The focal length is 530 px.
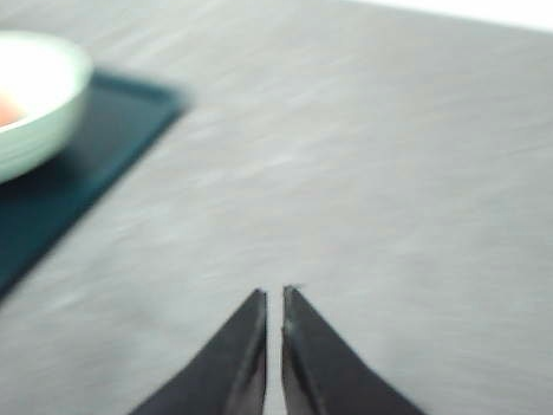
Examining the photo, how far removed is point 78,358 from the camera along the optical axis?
259mm

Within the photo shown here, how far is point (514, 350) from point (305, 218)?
0.462ft

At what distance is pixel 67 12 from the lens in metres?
0.575

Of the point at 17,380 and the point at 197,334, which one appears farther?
the point at 197,334

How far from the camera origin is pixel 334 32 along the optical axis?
59.4cm

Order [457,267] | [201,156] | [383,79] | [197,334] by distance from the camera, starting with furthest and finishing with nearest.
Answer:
[383,79] > [201,156] > [457,267] > [197,334]

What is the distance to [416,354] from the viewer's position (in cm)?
27.8

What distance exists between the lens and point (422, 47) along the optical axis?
1.906 ft

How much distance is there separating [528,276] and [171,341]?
21.3 centimetres

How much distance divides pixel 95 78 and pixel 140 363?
28.2 centimetres

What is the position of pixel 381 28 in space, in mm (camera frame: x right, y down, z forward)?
(121, -207, 611)

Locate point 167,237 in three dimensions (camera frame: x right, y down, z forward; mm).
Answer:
(-67, 18, 326)

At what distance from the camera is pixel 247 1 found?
0.644 m

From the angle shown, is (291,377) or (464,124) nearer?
(291,377)

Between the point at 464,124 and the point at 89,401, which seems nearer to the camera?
the point at 89,401

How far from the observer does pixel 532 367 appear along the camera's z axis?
0.278 meters

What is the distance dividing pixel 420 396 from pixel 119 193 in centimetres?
21.9

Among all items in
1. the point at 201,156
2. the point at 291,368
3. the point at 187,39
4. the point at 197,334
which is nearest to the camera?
the point at 291,368

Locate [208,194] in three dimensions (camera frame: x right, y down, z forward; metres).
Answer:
(-0.046, -0.009, 0.360)

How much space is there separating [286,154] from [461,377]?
20.1 centimetres

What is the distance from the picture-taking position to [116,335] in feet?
0.888

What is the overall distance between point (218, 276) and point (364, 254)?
9.1 cm

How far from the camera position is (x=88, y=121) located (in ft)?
1.344
